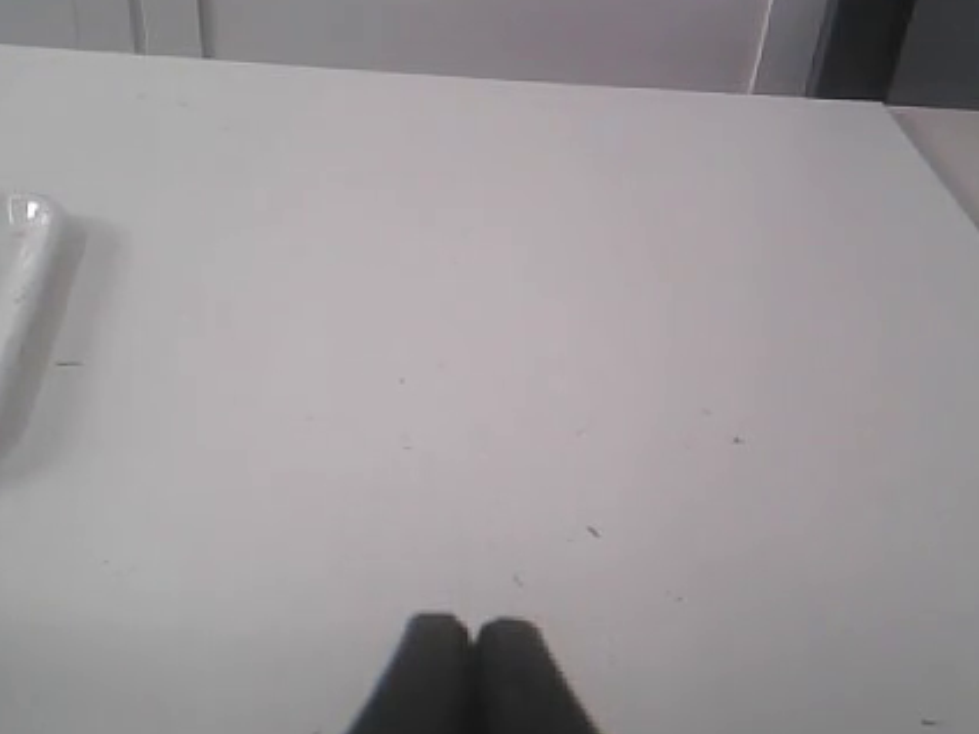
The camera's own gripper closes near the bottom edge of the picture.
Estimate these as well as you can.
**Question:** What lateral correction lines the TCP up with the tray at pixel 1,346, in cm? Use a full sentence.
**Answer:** The left-right offset of the tray at pixel 1,346 with respect to the end effector is 17.1 cm to the left.

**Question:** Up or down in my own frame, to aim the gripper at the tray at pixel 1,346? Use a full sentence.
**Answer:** In the gripper's frame, the vertical direction toward the tray at pixel 1,346 is down.

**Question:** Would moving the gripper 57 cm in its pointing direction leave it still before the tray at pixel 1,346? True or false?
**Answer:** false

